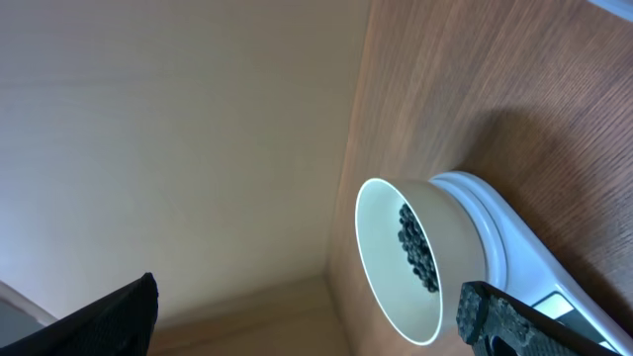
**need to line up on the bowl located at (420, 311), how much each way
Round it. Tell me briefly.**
About 12 centimetres right and 21 centimetres down.

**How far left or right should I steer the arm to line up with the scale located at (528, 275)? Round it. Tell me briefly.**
18 centimetres right, more or less.

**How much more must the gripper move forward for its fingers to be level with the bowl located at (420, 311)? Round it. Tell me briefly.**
19 centimetres.

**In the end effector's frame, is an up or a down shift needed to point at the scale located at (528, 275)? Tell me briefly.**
The gripper should go down.

